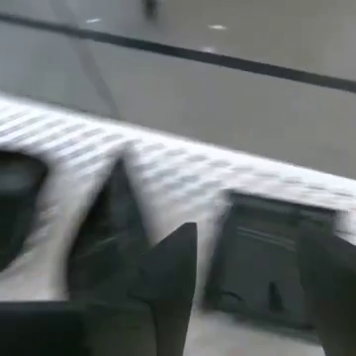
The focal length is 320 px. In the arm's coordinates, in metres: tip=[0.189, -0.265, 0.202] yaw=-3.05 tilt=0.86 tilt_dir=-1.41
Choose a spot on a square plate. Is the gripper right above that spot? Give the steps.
Square plate: at (270, 262)
Where the gripper would land: (249, 276)
Gap right in the picture: about 0.012 m
Gap up in the picture: about 0.007 m
Picture right, in the arm's axes = (cos(yaw), sin(yaw)) = (cos(-3.05), sin(-3.05)) = (-0.996, -0.091)
Picture up, in the arm's axes = (-sin(yaw), cos(yaw)) = (0.091, -0.996)
Move = gap right * picture right + gap up * picture up = 0.012 * (-0.996, -0.091) + 0.007 * (0.091, -0.996) = (-0.011, -0.008) m
Target = tip + move = (0.189, -0.265) + (-0.011, -0.008) = (0.178, -0.273) m
Distance to move = sqrt((-0.011)^2 + (-0.008)^2) = 0.014 m
Lined up (within 0.02 m)? 0.014 < 0.02, so yes
